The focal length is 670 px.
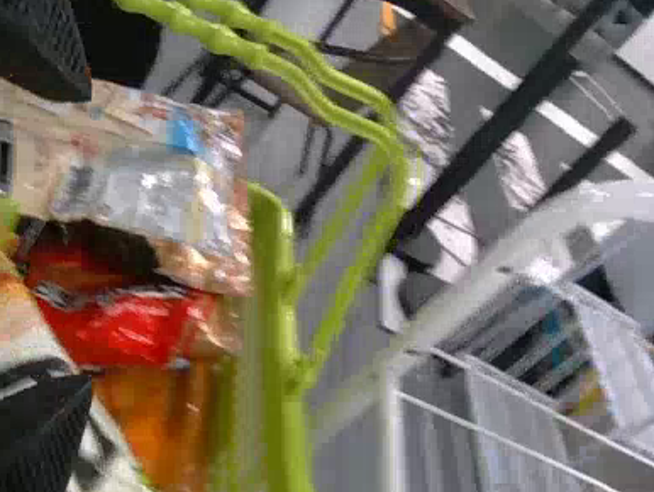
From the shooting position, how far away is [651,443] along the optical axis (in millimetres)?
1513

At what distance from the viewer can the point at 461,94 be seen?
4.081m

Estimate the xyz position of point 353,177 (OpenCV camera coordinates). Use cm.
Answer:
(10.3, -26.8, 259.8)

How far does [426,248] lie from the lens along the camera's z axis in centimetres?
246.2

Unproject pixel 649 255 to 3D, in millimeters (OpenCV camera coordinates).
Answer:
(1041, 30, 2122)

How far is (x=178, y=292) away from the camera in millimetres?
360

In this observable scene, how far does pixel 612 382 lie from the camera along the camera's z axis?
62.94 inches

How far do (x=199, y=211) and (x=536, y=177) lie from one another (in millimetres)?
3809

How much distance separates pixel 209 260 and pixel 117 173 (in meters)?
0.064

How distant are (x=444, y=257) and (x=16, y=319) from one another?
2411 mm

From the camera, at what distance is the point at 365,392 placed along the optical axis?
15.66 inches

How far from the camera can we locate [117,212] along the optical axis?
0.331 m

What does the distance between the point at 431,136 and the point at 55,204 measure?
3082 millimetres

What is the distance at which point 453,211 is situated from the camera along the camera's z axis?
115.57 inches

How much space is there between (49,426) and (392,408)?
252 millimetres

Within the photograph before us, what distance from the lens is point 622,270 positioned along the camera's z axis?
2214 millimetres

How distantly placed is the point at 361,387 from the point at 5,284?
217 millimetres

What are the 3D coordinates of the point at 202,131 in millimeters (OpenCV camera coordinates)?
(-72, -66, 386)
